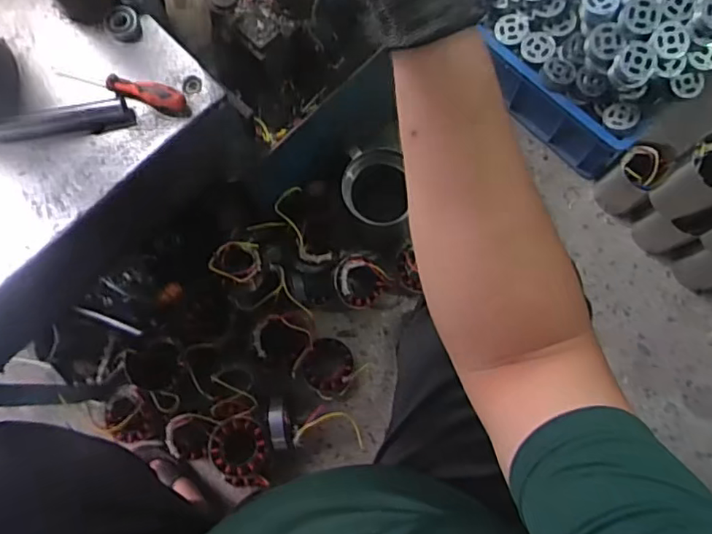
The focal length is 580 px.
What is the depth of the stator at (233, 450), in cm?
88.2
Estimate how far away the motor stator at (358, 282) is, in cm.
96.0
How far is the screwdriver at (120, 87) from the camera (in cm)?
59.3
